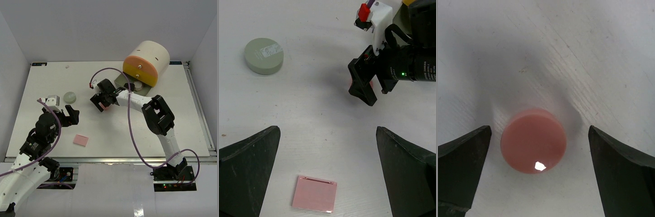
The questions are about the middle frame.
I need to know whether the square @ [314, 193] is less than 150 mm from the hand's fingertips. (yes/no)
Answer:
no
